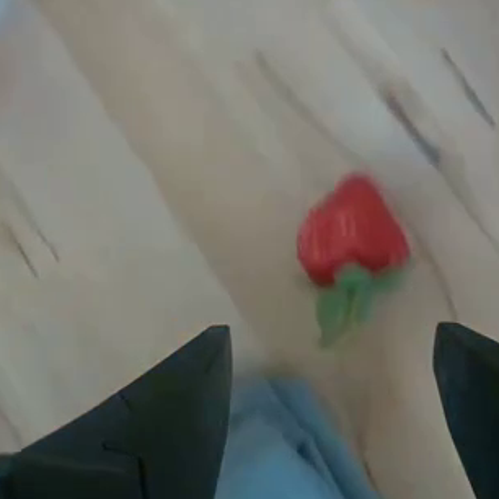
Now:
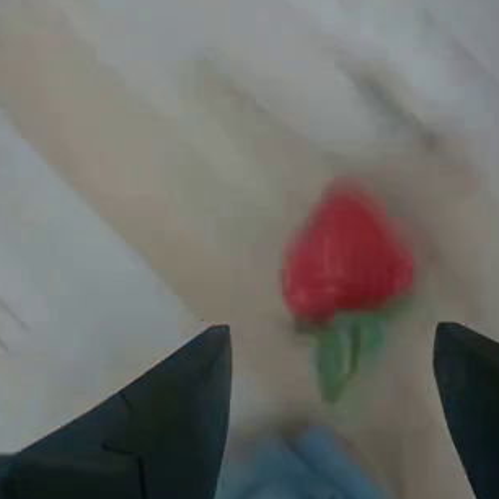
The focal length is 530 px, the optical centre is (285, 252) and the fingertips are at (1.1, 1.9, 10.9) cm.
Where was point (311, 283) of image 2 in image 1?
[323, 249]
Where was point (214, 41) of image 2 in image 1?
[271, 41]
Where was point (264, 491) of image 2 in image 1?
[249, 422]
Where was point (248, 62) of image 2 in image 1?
[295, 63]
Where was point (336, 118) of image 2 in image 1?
[359, 121]
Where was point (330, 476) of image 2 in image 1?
[305, 423]
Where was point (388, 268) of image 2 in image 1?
[389, 248]
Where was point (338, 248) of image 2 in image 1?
[349, 225]
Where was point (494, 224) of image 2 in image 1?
[477, 228]
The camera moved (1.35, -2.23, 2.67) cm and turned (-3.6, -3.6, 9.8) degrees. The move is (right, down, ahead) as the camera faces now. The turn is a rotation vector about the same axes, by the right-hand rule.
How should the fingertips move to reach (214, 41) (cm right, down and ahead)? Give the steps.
Match in image 1: (271, 41)
Lens distortion: small
Corrected for the turn = (271, 41) rotated by (3.6, 3.6, -9.8) degrees = (265, 5)
Shift in x = 265 − 214 = 51 px
Pixels from centre = 265 − 285 = -20 px
Depth = (focal length × move right − pixels from centre × move ahead) ÷ shift = (530 × 1.35 − (-20) × 2.67) ÷ 51 = (715.5 − (-53.4)) ÷ 51 = 768.9 ÷ 51 = 15.1 cm
Right of the camera = (x − centre x) × depth ÷ focal length = (214 − 285) × 15.1 ÷ 530 = -2.0 cm
Down from the camera = (y − centre y) × depth ÷ focal length = (41 − 252) × 15.1 ÷ 530 = -6.0 cm
Offset = (right, down, depth) − fingertips = (-2.0, -6.0, 15.1) − (1.1, 1.9, 10.9) = (-3.1, -7.9, 4.2) cm
Between the fingers? no
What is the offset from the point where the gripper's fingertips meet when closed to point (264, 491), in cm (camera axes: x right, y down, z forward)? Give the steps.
Match in image 1: (249, 422)
Lens distortion: small
Corrected for the turn = (249, 422) rotated by (3.6, 3.6, -9.8) degrees = (309, 387)
Shift in y = 387 − 491 = -104 px
Pixels from centre = 387 − 252 = 135 px
Depth = (focal length × move down − pixels from centre × move ahead) ÷ shift = (530 × (-2.23) − 135 × 2.67) ÷ (-104) = (-1181.9 − 360.45) ÷ (-104) = -1542.35 ÷ (-104) = 14.8 cm
Right of the camera = (x − centre x) × depth ÷ focal length = (264 − 285) × 14.8 ÷ 530 = -0.6 cm
Down from the camera = (y − centre y) × depth ÷ focal length = (491 − 252) × 14.8 ÷ 530 = 6.7 cm
Offset = (right, down, depth) − fingertips = (-0.6, 6.7, 14.8) − (1.1, 1.9, 10.9) = (-1.7, 4.8, 3.9) cm
Between the fingers? no
